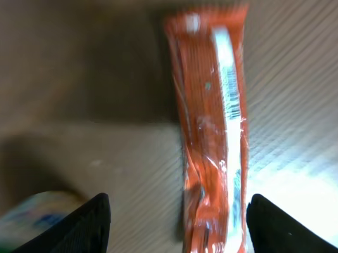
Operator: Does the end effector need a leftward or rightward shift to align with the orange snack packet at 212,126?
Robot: right
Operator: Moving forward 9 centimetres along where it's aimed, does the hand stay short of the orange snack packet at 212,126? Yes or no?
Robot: no
